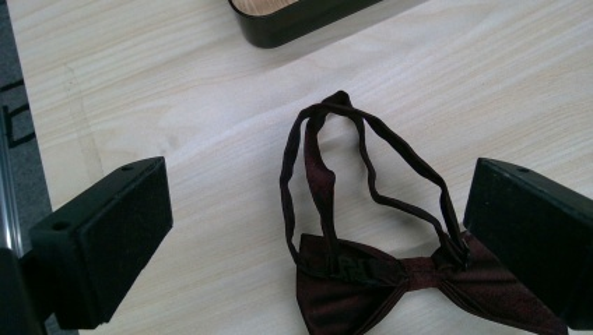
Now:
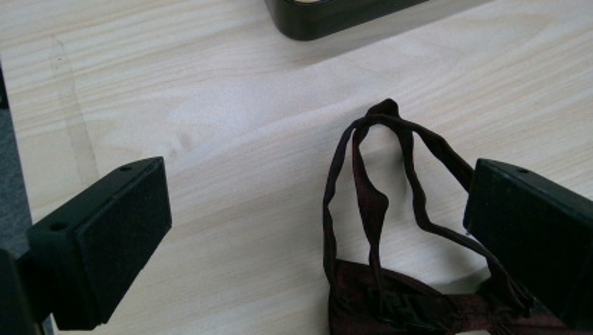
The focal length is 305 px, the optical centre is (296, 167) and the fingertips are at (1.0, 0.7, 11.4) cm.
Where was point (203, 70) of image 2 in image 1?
[186, 81]
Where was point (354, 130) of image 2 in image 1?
[307, 119]
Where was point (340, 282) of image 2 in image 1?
[305, 252]
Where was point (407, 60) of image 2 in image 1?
[361, 56]
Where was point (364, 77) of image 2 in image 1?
[323, 74]
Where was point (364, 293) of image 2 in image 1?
[323, 260]
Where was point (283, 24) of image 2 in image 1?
[249, 36]
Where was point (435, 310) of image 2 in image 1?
[384, 270]
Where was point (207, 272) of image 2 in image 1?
[195, 251]
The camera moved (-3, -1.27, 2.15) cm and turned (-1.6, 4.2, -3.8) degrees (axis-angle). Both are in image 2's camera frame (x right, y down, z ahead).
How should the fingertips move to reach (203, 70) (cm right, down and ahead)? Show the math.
Same point in image 1: (186, 81)
Lens distortion: small
With the camera's turn undone = (186, 81) rotated by (1.6, -4.2, 3.8) degrees = (165, 61)
Parallax in x = 165 − 203 = -38 px
Pixels from centre = 165 − 296 = -131 px
Depth = (focal length × move right − pixels from centre × move ahead) ÷ parallax = (305 × (-3) − (-131) × 2.15) ÷ (-38) = (-915 − (-281.65)) ÷ (-38) = -633.35 ÷ (-38) = 16.7 cm
Right of the camera = (x − centre x) × depth ÷ focal length = (203 − 296) × 16.7 ÷ 305 = -5.1 cm
Down from the camera = (y − centre y) × depth ÷ focal length = (70 − 167) × 16.7 ÷ 305 = -5.3 cm
Offset = (right, down, depth) − fingertips = (-5.1, -5.3, 16.7) − (1.0, 0.7, 11.4) = (-6.1, -6.0, 5.3) cm
Between the fingers? no
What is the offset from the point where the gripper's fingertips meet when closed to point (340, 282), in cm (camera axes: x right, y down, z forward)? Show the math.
Same point in image 1: (305, 252)
Lens distortion: small
With the camera's turn undone = (305, 252) rotated by (1.6, -4.2, 3.8) degrees = (277, 243)
Parallax in x = 277 − 340 = -63 px
Pixels from centre = 277 − 296 = -19 px
Depth = (focal length × move right − pixels from centre × move ahead) ÷ parallax = (305 × (-3) − (-19) × 2.15) ÷ (-63) = (-915 − (-40.85)) ÷ (-63) = -874.15 ÷ (-63) = 13.9 cm
Right of the camera = (x − centre x) × depth ÷ focal length = (340 − 296) × 13.9 ÷ 305 = 2.0 cm
Down from the camera = (y − centre y) × depth ÷ focal length = (282 − 167) × 13.9 ÷ 305 = 5.2 cm
Offset = (right, down, depth) − fingertips = (2.0, 5.2, 13.9) − (1.0, 0.7, 11.4) = (1.0, 4.5, 2.5) cm
Between the fingers? no
